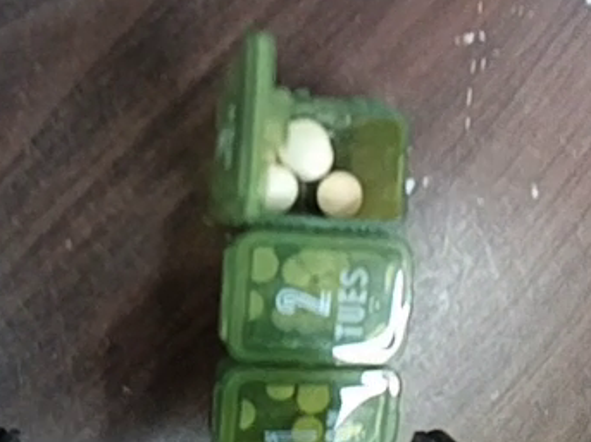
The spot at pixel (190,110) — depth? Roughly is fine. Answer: approx. 14 cm
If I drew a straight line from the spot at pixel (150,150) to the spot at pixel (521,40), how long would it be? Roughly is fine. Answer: approx. 12 cm
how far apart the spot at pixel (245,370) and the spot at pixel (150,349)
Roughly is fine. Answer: approx. 3 cm
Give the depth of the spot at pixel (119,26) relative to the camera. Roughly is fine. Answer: approx. 13 cm
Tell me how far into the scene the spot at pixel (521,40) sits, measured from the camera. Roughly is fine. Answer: approx. 17 cm
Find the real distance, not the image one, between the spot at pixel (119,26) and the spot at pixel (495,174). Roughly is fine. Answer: approx. 11 cm
